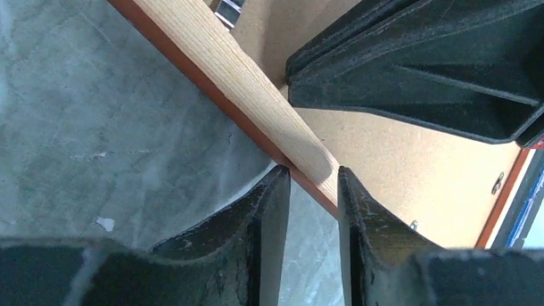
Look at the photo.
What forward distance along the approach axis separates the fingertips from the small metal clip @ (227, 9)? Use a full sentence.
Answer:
Measured along the approach axis, the fingertips are short of the small metal clip @ (227, 9) by 21 mm.
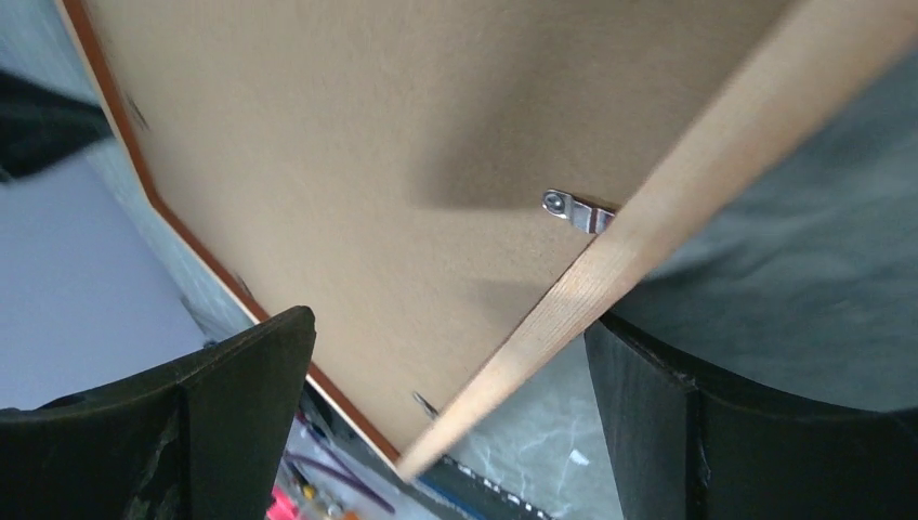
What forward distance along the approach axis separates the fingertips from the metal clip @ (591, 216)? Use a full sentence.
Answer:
Measured along the approach axis, the fingertips are short of the metal clip @ (591, 216) by 6 mm.
